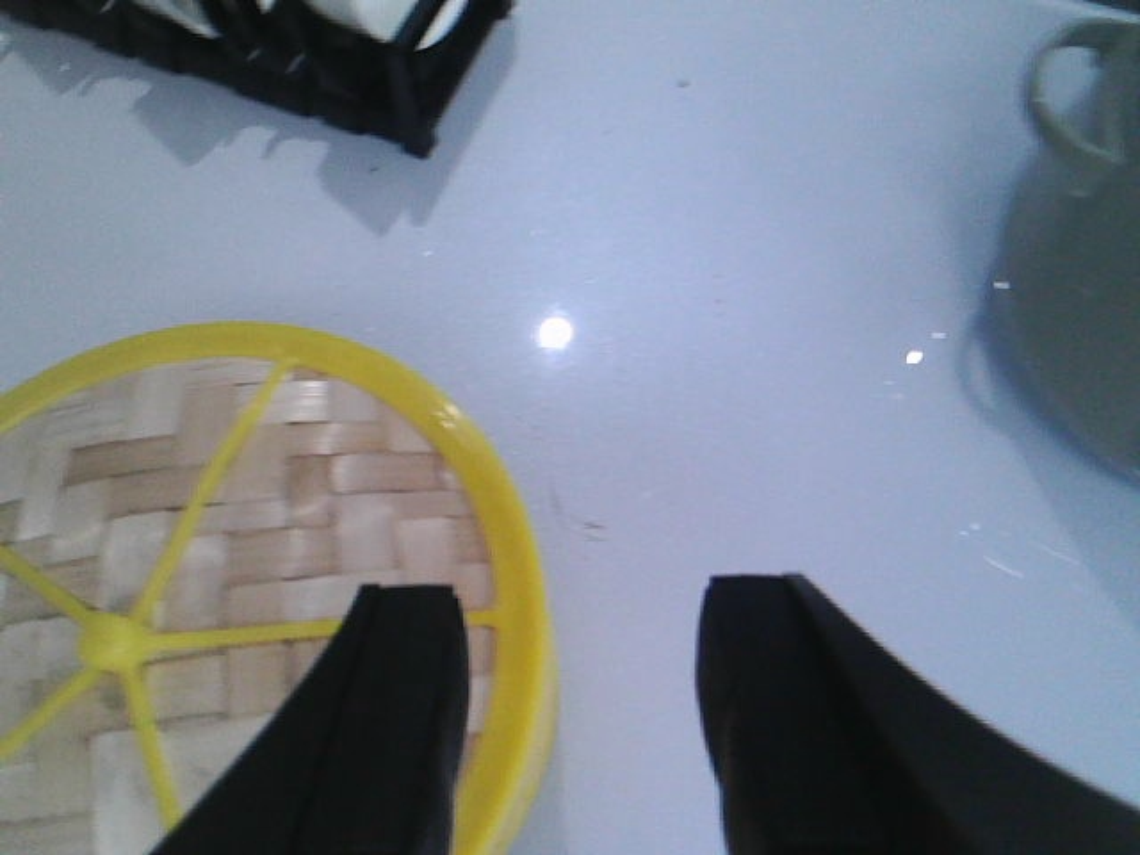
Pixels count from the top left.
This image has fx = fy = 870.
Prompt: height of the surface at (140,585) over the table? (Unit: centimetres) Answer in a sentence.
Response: Measured up from the table, the surface at (140,585) is at 15.3 centimetres.

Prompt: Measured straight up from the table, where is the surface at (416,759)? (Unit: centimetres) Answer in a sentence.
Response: Relative to the table, the height of the surface at (416,759) is 31.4 centimetres.

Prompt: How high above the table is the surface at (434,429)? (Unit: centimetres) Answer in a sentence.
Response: The surface at (434,429) is 13.9 centimetres above the table.

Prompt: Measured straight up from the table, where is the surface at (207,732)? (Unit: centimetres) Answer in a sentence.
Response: Measured up from the table, the surface at (207,732) is at 14.9 centimetres.

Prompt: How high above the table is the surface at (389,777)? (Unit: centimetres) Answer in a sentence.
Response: Relative to the table, the height of the surface at (389,777) is 31.6 centimetres.

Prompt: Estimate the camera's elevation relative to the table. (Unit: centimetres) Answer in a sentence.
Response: The camera is 39.9 centimetres above the table.

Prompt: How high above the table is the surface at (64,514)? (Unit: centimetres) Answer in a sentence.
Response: The surface at (64,514) is 15.1 centimetres above the table.

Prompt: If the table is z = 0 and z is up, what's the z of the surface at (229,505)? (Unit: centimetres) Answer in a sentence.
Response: Measured up from the table, the surface at (229,505) is at 15.0 centimetres.

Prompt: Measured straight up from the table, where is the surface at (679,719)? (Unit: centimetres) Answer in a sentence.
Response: The surface at (679,719) is 0.0 centimetres above the table.

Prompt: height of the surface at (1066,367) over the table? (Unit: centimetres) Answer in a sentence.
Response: The surface at (1066,367) is 5.4 centimetres above the table.

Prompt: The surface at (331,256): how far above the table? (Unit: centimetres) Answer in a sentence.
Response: Measured up from the table, the surface at (331,256) is at 0.0 centimetres.

